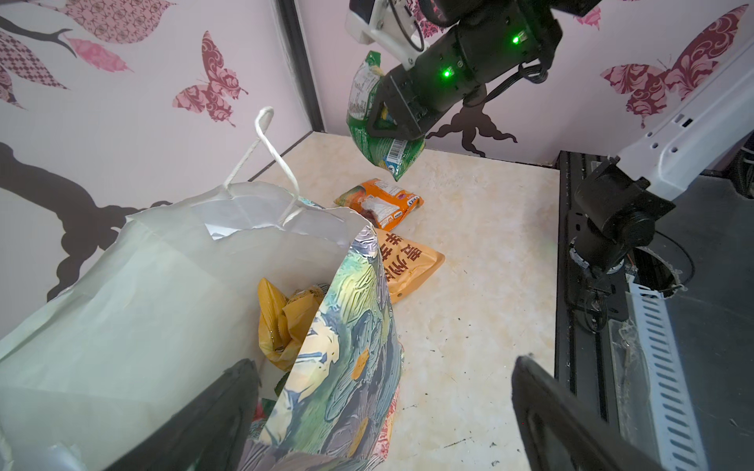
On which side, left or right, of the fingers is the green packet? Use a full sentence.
To grasp the green packet, the jaws have to slide right.
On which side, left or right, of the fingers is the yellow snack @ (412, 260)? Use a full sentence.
To grasp the yellow snack @ (412, 260), the jaws have to slide right.
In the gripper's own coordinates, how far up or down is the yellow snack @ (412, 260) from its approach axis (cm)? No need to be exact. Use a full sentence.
In the gripper frame, the vertical correction needed to align with the yellow snack @ (412, 260) is 14 cm down.
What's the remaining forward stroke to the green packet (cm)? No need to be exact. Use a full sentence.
To be level with the green packet, the gripper must still advance 27 cm.
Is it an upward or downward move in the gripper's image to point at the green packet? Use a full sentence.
For pointing at the green packet, the required shift in the wrist image is up.
